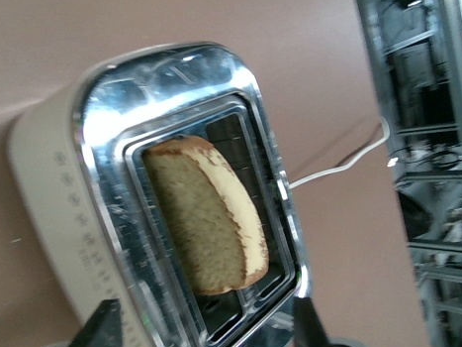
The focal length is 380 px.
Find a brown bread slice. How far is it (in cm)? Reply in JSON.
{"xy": [207, 215], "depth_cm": 23.2}
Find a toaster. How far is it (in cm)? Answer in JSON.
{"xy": [102, 230], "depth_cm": 21.6}
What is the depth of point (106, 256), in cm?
22.8
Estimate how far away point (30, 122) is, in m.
0.27
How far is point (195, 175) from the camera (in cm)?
22.4
